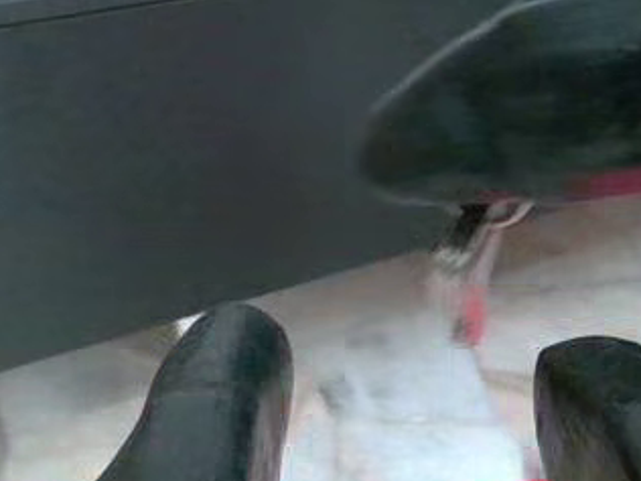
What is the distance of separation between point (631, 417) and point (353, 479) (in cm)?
90.8

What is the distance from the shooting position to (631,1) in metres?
0.11

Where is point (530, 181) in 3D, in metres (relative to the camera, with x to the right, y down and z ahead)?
(0.031, -0.009, 0.123)

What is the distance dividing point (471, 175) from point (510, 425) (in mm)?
937

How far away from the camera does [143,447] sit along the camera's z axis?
68 mm

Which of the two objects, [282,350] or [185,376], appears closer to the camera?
[185,376]

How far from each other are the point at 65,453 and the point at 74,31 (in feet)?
1.79

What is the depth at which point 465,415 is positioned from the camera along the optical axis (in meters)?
1.02

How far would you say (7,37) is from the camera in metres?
0.59

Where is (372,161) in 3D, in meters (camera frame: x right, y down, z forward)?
(0.009, -0.013, 0.145)

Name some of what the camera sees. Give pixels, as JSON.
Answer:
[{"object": "keys", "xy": [467, 268]}]

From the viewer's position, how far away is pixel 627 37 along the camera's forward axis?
0.358ft

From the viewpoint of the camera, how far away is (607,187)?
120 mm

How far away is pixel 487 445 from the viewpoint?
0.99m

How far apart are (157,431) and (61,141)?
0.62 meters

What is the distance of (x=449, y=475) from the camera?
95.3 centimetres
